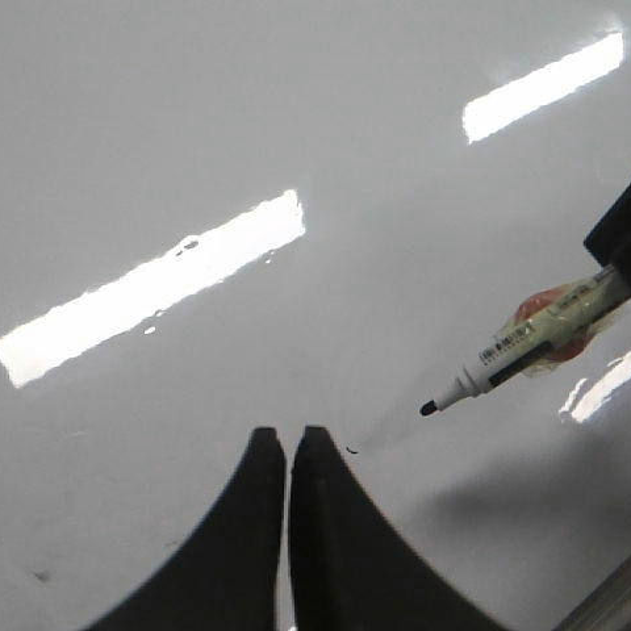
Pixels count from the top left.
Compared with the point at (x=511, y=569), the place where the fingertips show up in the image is higher.
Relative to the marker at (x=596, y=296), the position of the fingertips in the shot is lower.
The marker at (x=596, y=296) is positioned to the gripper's right.
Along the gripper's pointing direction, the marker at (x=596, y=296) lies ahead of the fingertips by 0.13 meters.
